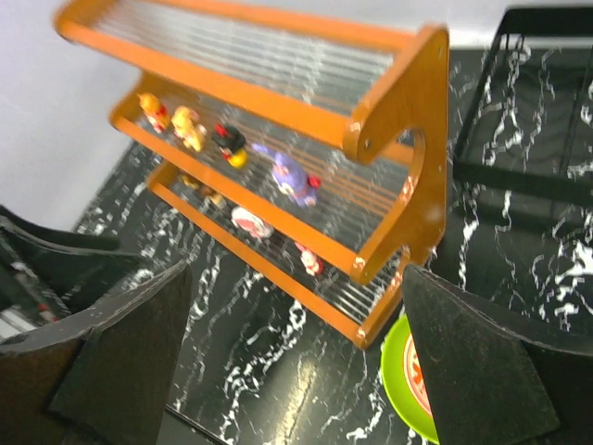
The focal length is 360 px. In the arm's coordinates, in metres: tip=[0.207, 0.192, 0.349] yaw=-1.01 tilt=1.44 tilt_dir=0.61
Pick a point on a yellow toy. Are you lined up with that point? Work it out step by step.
Yellow toy: at (190, 132)
Where the gripper would land if lowered straight down: (399, 383)
Error right in the picture ~ -0.195 m
Error up in the picture ~ 0.283 m
Picture right, in the arm's axes = (cos(yaw), sin(yaw)) = (cos(-1.01), sin(-1.01)) = (0.532, -0.847)
Picture up, in the arm's axes = (-sin(yaw), cos(yaw)) = (0.847, 0.532)
Move = error right * picture right + error up * picture up = -0.195 * (0.532, -0.847) + 0.283 * (0.847, 0.532) = (0.136, 0.316) m
New position = tip + move = (0.207, 0.192) + (0.136, 0.316) = (0.343, 0.508) m
Distance to move = sqrt(0.136**2 + 0.316**2) = 0.344 m
Lined up (within 0.02 m)? 0.344 >= 0.02, so no
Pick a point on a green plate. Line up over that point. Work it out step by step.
Green plate: at (398, 333)
Where the gripper would land if lowered straight down: (399, 383)
Error right in the picture ~ 0.007 m
Error up in the picture ~ 0.054 m
Picture right, in the arm's axes = (cos(yaw), sin(yaw)) = (cos(-1.01), sin(-1.01)) = (0.532, -0.847)
Picture up, in the arm's axes = (-sin(yaw), cos(yaw)) = (0.847, 0.532)
Move = error right * picture right + error up * picture up = 0.007 * (0.532, -0.847) + 0.054 * (0.847, 0.532) = (0.049, 0.023) m
New position = tip + move = (0.207, 0.192) + (0.049, 0.023) = (0.256, 0.215) m
Distance to move = sqrt(0.049**2 + 0.023**2) = 0.054 m
Lined up before moving (within 0.02 m)? 0.054 >= 0.02, so no
